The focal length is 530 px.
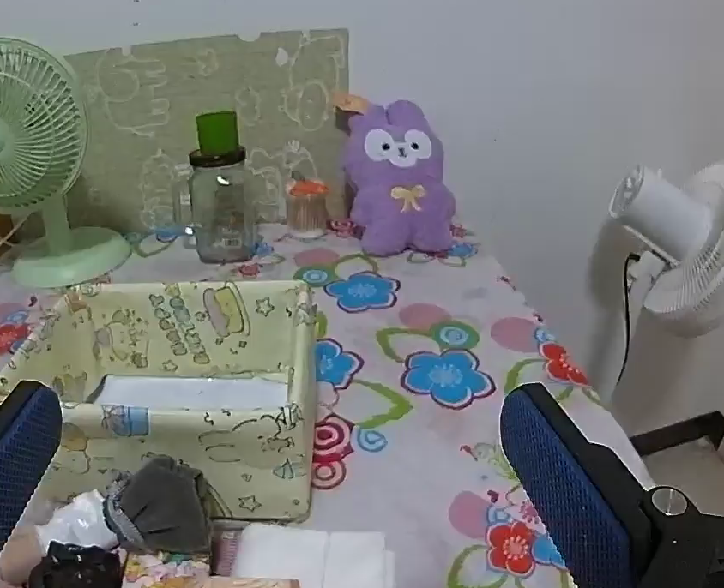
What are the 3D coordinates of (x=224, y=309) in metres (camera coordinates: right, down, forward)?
(-0.105, 0.013, 0.396)

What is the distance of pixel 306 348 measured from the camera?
324 millimetres

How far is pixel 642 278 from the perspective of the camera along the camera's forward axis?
2.452 feet

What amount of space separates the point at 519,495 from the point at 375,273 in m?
0.346

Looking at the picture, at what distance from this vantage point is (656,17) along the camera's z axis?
713 millimetres

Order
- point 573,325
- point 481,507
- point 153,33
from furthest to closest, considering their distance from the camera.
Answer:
point 573,325, point 153,33, point 481,507

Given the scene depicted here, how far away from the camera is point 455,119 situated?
753 mm

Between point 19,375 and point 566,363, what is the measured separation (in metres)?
0.441

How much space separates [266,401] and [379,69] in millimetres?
512

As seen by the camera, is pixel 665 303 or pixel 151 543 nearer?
pixel 151 543

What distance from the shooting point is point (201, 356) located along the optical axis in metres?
0.410

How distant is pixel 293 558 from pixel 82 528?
12.9cm

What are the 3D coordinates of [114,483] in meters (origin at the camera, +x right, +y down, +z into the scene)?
(-0.128, 0.106, 0.249)

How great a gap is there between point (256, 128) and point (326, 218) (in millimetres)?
165

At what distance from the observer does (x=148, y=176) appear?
2.375 feet

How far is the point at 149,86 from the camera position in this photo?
664mm

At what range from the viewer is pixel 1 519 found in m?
0.071

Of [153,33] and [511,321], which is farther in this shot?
[153,33]

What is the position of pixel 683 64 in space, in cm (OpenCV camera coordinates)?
(59.7, -38.2, 75.9)

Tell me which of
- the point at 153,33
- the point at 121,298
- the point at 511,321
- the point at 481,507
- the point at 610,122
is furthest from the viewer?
the point at 610,122

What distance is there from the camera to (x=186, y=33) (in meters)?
0.638

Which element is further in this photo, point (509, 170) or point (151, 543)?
point (509, 170)

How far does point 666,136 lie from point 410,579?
0.872 meters
